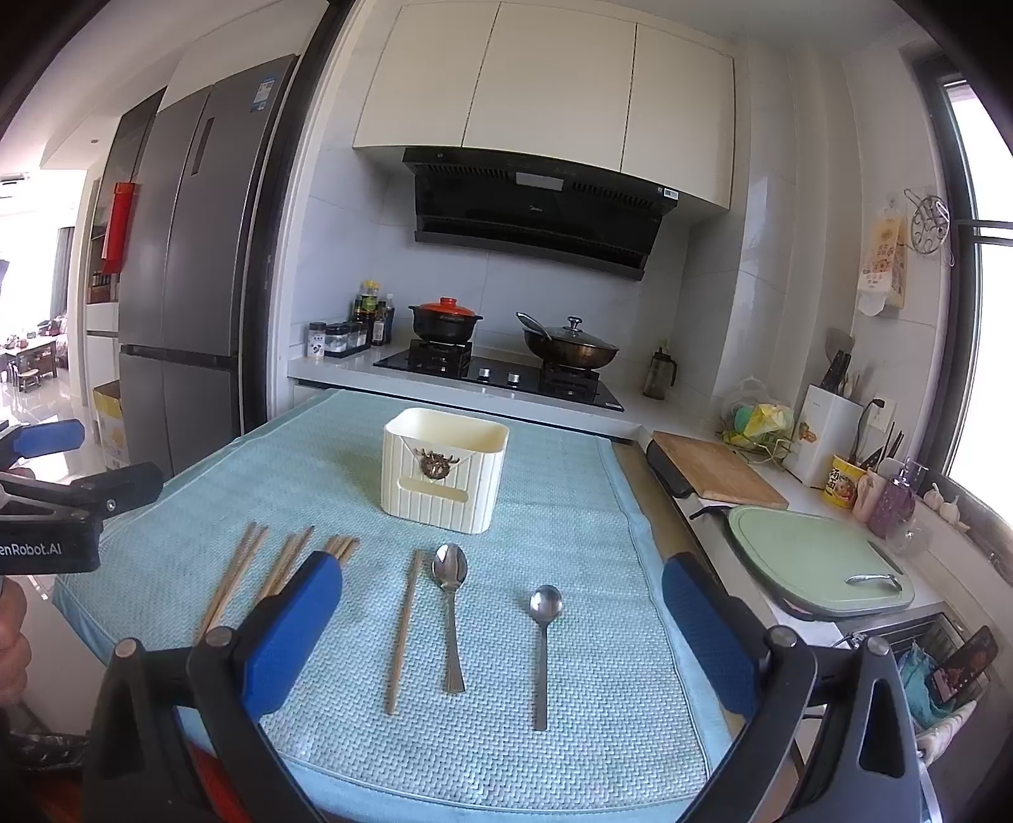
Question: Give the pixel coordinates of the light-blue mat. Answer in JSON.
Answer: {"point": [570, 520]}

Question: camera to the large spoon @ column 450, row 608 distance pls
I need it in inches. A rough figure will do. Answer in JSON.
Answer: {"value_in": 15}

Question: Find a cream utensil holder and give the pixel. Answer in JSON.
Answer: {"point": [444, 469]}

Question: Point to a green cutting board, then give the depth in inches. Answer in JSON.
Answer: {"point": [817, 558], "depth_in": 17}

